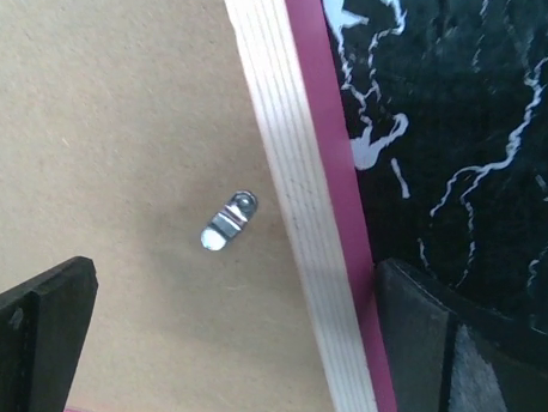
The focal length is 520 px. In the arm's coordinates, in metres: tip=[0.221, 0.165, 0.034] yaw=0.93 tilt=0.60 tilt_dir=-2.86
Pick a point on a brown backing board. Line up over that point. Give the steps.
Brown backing board: at (2, 107)
Where the gripper would land: (250, 249)
Offset right in the image ≈ -0.092 m
Offset up in the image ≈ 0.033 m
Image right, in the arm's axes = (cos(yaw), sin(yaw)) = (cos(0.93), sin(0.93)) = (0.598, 0.802)
Image up, in the arm's axes = (-sin(yaw), cos(yaw)) = (-0.802, 0.598)
Move = offset right * image right + offset up * image up = -0.092 * (0.598, 0.802) + 0.033 * (-0.802, 0.598) = (-0.081, -0.054) m
Goal = tip + move = (0.221, 0.165) + (-0.081, -0.054) = (0.140, 0.111) m
Distance to move = sqrt((-0.081)^2 + (-0.054)^2) = 0.097 m
Lined up before moving (within 0.02 m)? 0.097 >= 0.02, so no
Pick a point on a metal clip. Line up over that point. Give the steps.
Metal clip: at (227, 223)
Where the gripper would land: (250, 249)
Offset right in the image ≈ -0.006 m
Offset up in the image ≈ 0.008 m
Image right, in the arm's axes = (cos(yaw), sin(yaw)) = (cos(0.93), sin(0.93)) = (0.598, 0.802)
Image up, in the arm's axes = (-sin(yaw), cos(yaw)) = (-0.802, 0.598)
Move = offset right * image right + offset up * image up = -0.006 * (0.598, 0.802) + 0.008 * (-0.802, 0.598) = (-0.010, 0.000) m
Goal = tip + move = (0.221, 0.165) + (-0.010, 0.000) = (0.211, 0.165) m
Distance to move = sqrt((-0.010)^2 + 0.000^2) = 0.010 m
Lined up before moving (within 0.02 m)? 0.010 < 0.02, so yes
